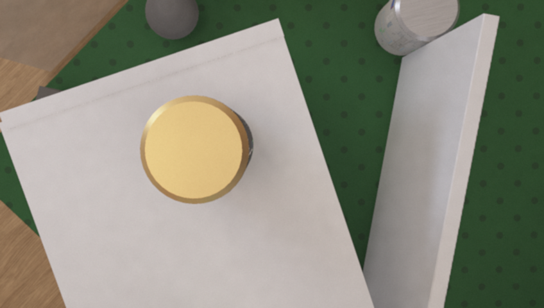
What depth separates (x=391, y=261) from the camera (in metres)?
0.539

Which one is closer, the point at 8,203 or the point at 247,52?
the point at 247,52

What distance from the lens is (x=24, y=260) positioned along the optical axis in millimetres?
1490

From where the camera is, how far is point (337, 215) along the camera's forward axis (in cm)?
41.1

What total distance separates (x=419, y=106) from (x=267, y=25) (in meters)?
0.224

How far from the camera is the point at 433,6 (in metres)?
0.537

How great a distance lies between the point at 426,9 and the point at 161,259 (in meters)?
0.391

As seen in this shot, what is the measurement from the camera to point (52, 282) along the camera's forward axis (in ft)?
4.902

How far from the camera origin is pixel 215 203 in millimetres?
409

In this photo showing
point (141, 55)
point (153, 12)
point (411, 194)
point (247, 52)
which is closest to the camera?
point (247, 52)

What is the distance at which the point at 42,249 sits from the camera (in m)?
1.489

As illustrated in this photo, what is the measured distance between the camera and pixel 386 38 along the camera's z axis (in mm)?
604

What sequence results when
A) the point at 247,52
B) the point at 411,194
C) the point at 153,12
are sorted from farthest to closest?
the point at 153,12, the point at 411,194, the point at 247,52

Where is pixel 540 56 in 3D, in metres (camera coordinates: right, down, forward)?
(0.367, -0.134, 0.651)

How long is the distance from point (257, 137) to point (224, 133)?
4.86 inches

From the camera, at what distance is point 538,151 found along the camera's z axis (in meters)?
0.657

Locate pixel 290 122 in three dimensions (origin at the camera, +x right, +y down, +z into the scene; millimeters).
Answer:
(16, -27, 407)

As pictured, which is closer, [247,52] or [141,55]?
[247,52]

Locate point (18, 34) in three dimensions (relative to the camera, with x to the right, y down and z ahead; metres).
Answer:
(-0.624, -0.293, 1.171)

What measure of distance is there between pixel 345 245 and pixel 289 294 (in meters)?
0.065

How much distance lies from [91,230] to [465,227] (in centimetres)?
49.4

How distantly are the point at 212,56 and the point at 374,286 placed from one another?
35.7cm
